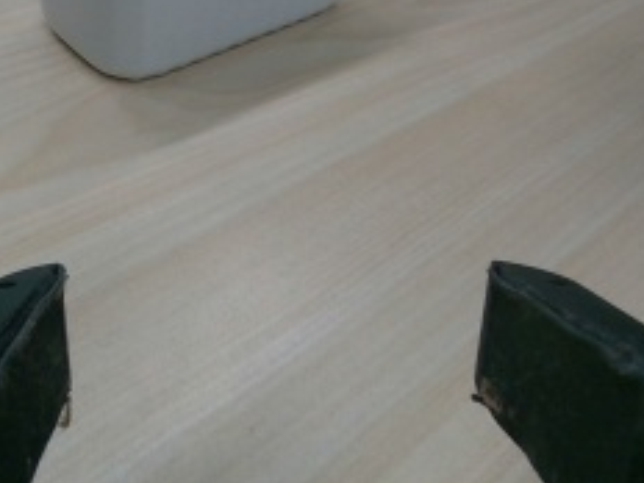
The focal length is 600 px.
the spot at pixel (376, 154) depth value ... 10 in.
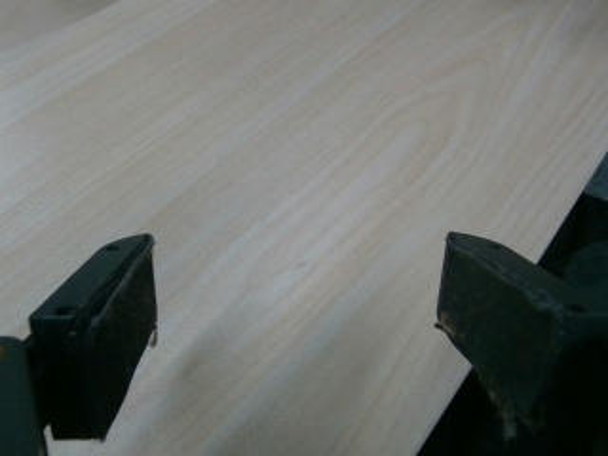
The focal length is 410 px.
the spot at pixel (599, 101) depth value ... 8 in.
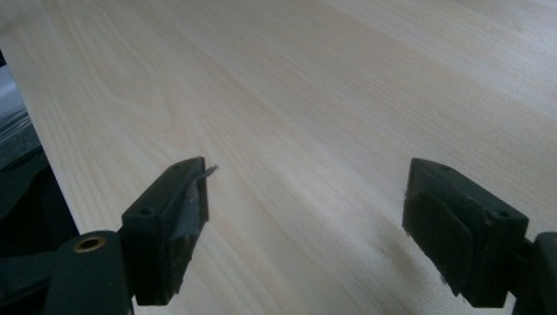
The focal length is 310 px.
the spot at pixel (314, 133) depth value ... 6 in.
